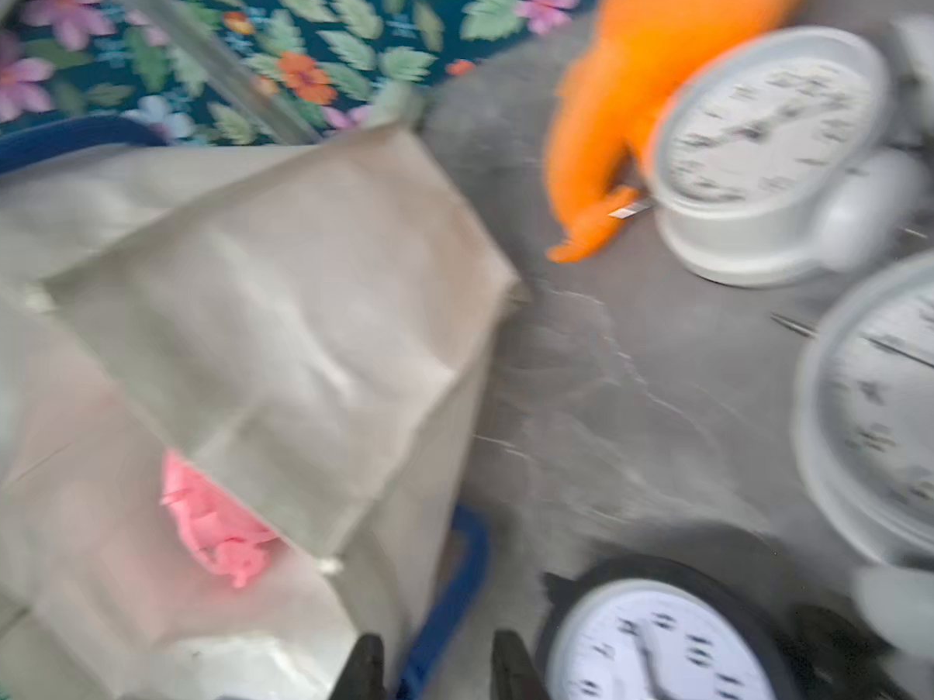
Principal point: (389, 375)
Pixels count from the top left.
Query: Estimate the white alarm clock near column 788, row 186's position minus the fingertip point, component-wise along the camera axes x right, y down, z forward, in centimetres.
Result: (15.5, -12.0, 12.5)
